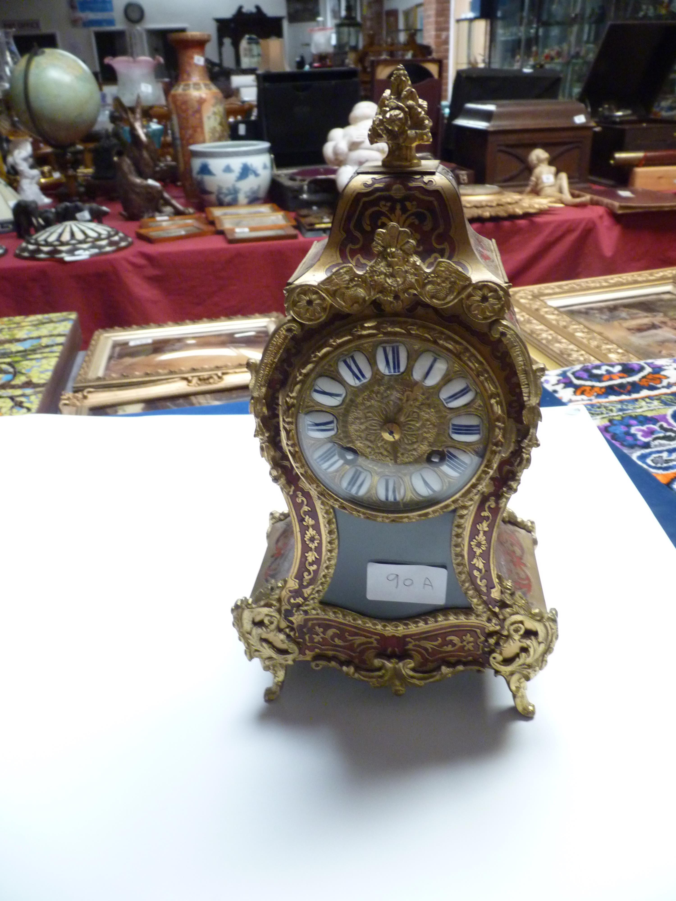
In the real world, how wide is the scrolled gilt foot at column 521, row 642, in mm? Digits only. 38
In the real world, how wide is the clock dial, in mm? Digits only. 103
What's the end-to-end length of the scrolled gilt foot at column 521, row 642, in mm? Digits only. 77
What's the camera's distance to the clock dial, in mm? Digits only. 537
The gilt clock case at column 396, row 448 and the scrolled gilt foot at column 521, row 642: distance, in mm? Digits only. 133
